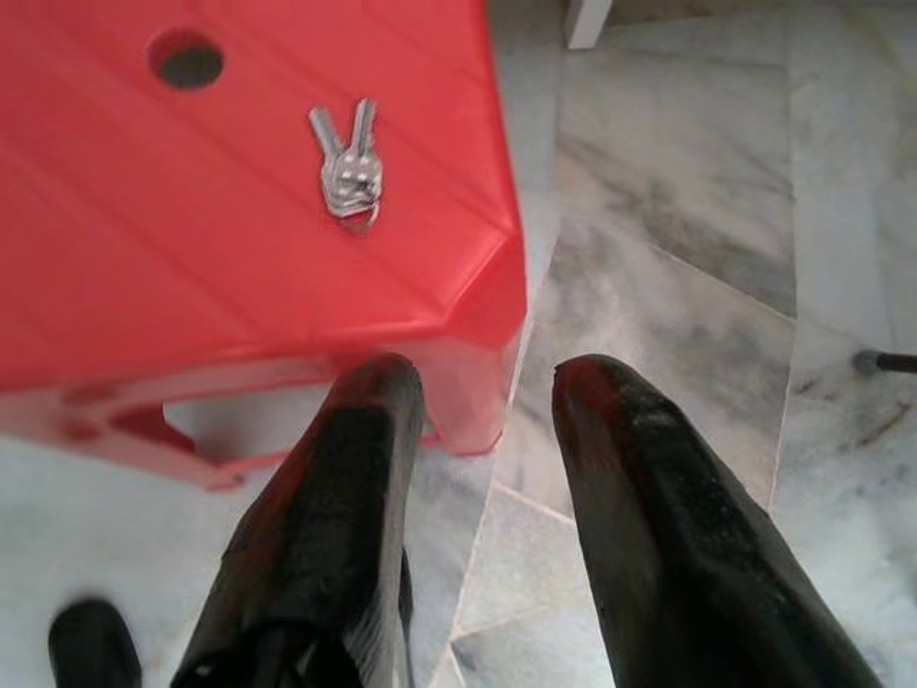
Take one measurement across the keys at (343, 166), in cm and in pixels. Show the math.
Physical size ≈ 2.4 cm
Endpoints: (322, 171), (380, 160)
Size in pixels = √((380 − 322)² + (171 − 160)²) = 59 px
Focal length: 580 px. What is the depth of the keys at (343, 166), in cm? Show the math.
Distance from the camera = focal length × physical size / size in pixels = 580 × 2.4 / 59 = 23.6 cm
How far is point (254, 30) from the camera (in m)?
0.250
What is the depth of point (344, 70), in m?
0.248
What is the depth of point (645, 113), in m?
0.789
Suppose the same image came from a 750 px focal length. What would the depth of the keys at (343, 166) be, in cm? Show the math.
Distance from the camera = focal length × physical size / size in pixels = 750 × 2.4 / 59 = 30.5 cm
